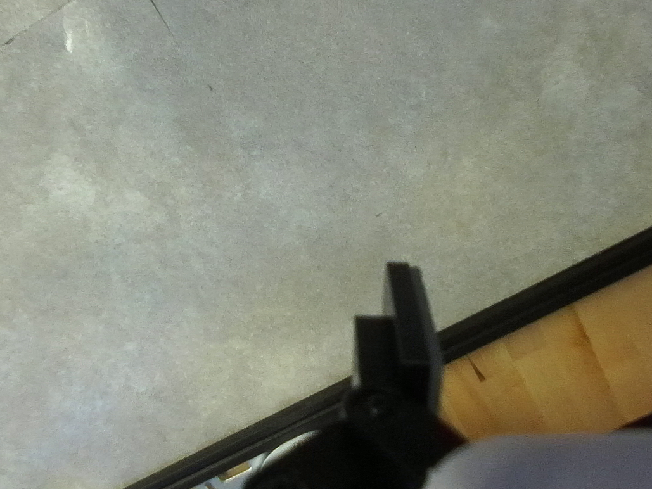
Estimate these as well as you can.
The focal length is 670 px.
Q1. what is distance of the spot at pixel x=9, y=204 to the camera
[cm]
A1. 41.4 centimetres

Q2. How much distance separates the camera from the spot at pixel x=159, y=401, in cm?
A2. 47.8 centimetres

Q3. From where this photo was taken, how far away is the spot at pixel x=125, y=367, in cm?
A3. 46.5 centimetres

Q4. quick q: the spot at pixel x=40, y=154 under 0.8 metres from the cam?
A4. yes

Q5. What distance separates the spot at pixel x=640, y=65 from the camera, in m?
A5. 0.410 metres

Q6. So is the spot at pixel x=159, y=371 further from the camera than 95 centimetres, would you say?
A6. no

